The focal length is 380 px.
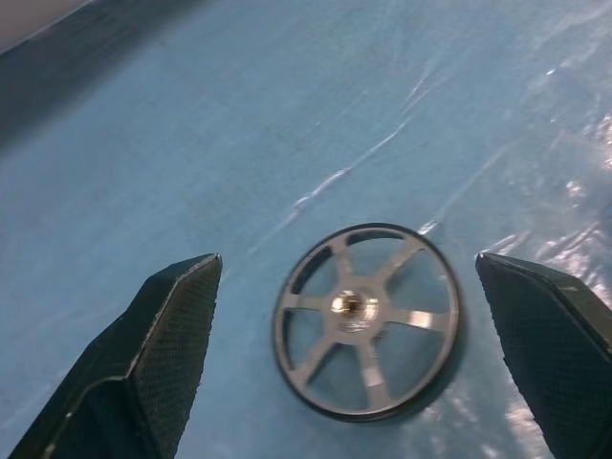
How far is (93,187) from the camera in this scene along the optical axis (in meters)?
0.27

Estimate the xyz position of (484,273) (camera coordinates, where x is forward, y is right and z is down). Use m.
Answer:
(0.099, 0.047, 0.011)

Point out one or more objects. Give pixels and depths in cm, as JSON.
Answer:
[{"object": "spoked rotor", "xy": [368, 320], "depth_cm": 15.6}]

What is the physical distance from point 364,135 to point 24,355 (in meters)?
0.24

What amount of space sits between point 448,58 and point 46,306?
0.31 m

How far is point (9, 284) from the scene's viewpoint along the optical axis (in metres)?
0.24

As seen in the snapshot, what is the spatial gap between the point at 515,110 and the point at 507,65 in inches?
1.70

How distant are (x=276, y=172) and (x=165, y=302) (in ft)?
0.58

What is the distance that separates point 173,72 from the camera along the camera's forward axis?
332 millimetres

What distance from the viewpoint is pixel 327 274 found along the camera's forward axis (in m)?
0.18

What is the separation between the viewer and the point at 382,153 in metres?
0.23

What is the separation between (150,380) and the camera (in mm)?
63

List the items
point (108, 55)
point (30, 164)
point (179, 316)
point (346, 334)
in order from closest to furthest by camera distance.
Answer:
1. point (179, 316)
2. point (346, 334)
3. point (30, 164)
4. point (108, 55)

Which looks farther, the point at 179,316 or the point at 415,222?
the point at 415,222

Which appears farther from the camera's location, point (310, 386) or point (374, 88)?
point (374, 88)

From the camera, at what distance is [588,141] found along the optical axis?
197mm

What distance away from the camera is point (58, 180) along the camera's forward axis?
289 millimetres

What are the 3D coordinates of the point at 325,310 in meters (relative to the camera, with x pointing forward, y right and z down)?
(0.161, 0.008, 0.033)
